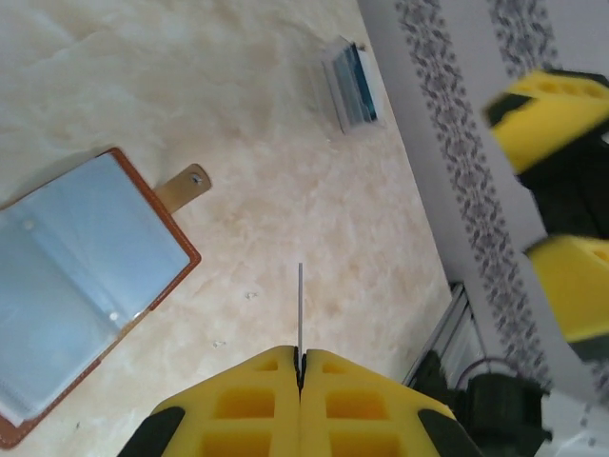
Operator: depth from camera for point <380, 383>
Robot: 7.2 centimetres
Operator: Depth ordering question: point <525, 342> in front of point <404, 294> relative to the camera? Answer yes or no.
Robot: No
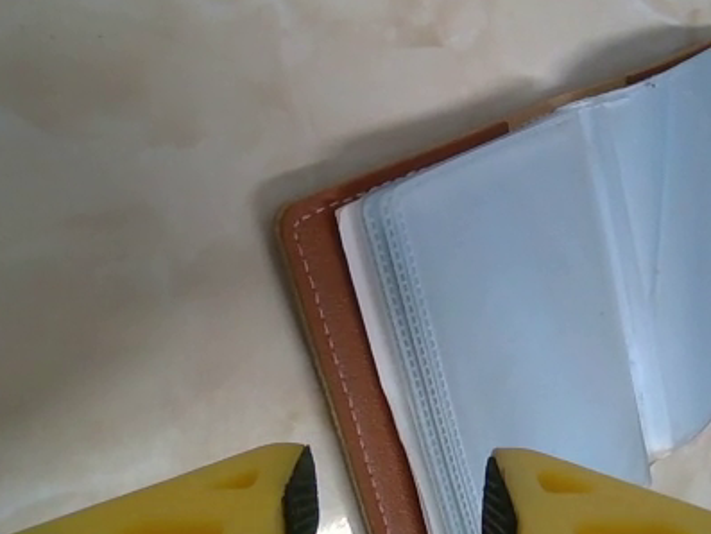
Operator: depth from camera for point <325, 316>
Robot: 12.6 centimetres
Operator: Depth ordering question: point <194, 284> in front of point <591, 8> relative to the camera? Answer yes or no.
Robot: Yes
